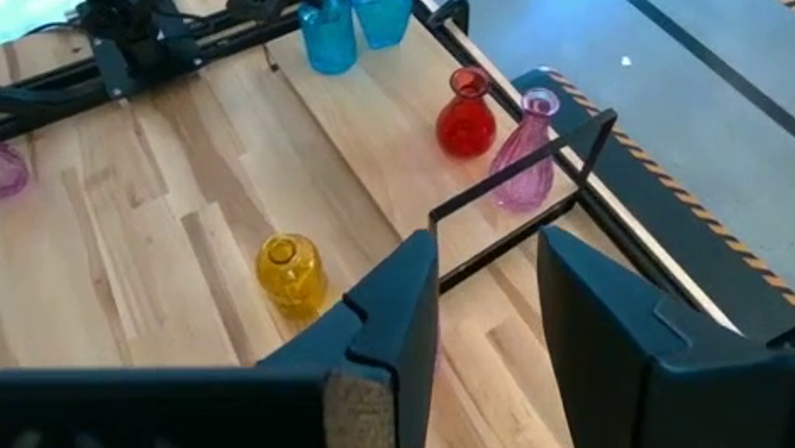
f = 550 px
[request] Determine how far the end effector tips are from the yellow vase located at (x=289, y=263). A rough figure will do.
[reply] It measures 43 cm.
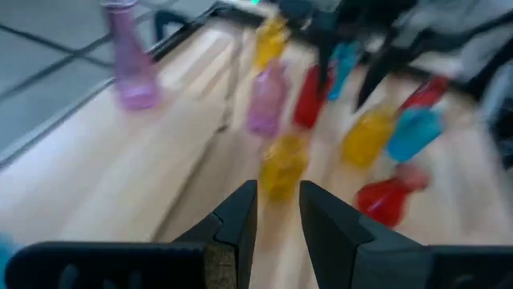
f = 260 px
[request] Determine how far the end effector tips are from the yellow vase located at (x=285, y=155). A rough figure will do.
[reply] It measures 21 cm.
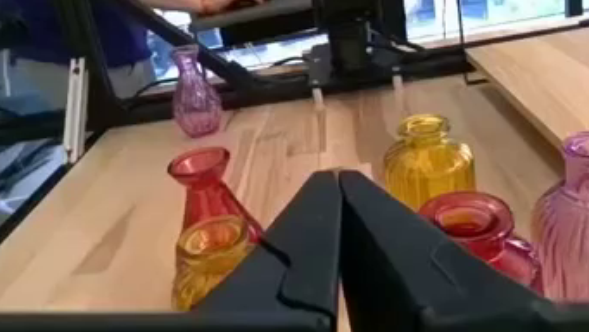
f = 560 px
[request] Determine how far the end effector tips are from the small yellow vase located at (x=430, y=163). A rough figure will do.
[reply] It measures 26 cm.
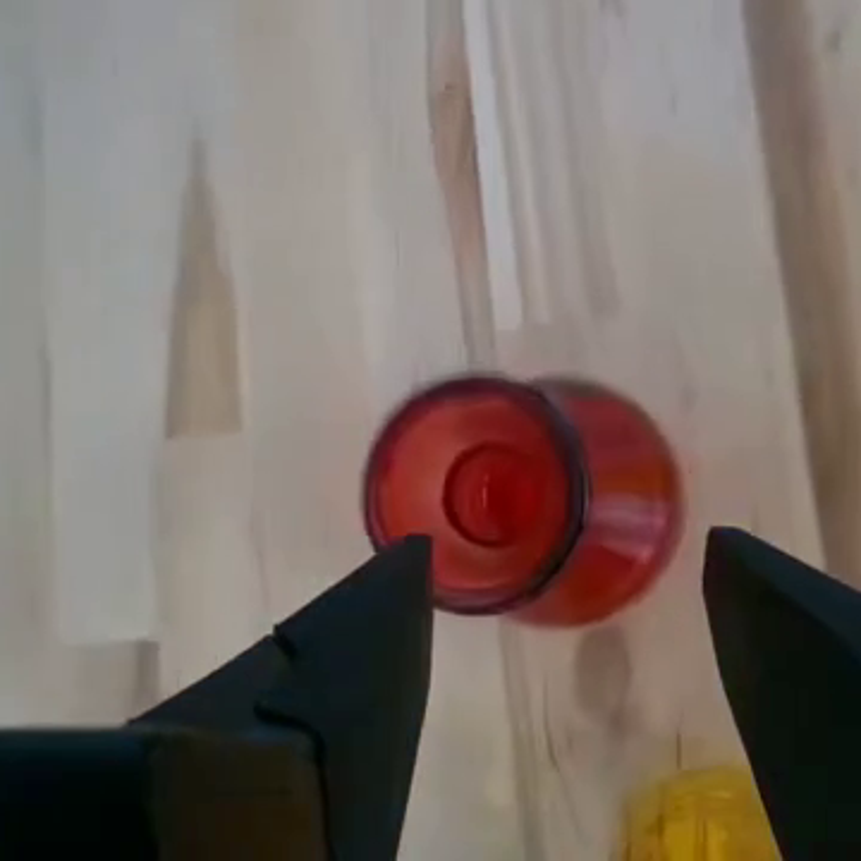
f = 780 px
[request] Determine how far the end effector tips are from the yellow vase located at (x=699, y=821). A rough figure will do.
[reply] It measures 14 cm.
